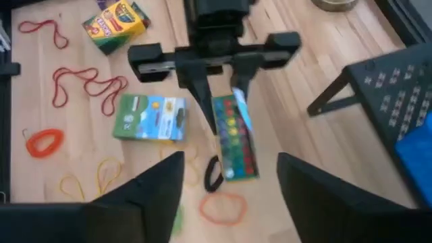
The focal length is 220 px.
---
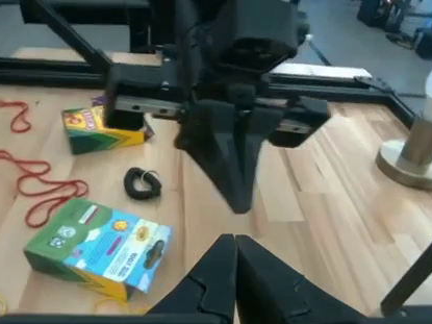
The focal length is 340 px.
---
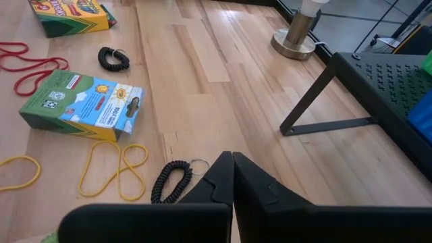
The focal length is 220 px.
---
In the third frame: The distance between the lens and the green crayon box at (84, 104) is 9.7 inches.
